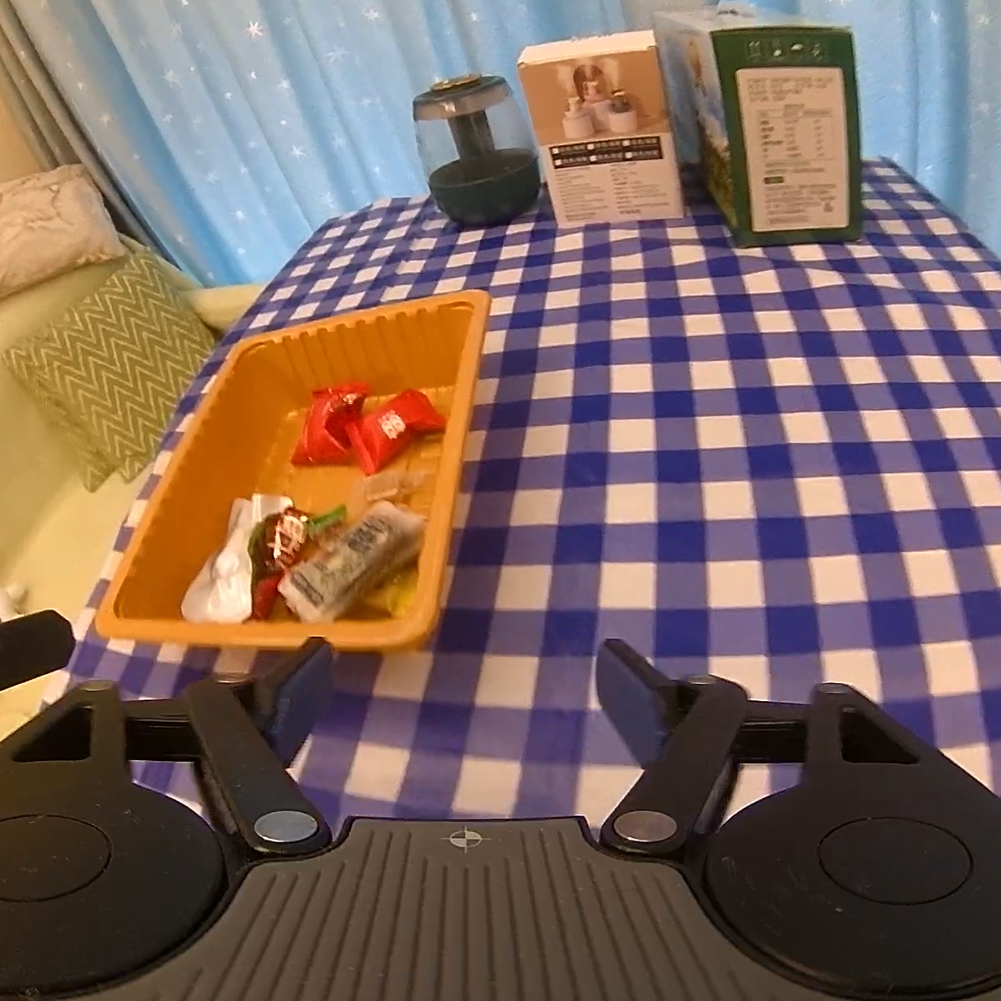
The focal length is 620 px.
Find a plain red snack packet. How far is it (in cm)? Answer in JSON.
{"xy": [382, 433], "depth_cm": 41.0}
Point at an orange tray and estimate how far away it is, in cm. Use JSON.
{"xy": [236, 448], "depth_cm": 43.6}
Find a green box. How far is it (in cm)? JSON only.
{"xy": [768, 85], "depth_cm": 35.7}
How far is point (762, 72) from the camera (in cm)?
35.0
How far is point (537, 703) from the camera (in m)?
0.28
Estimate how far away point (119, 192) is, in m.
1.20
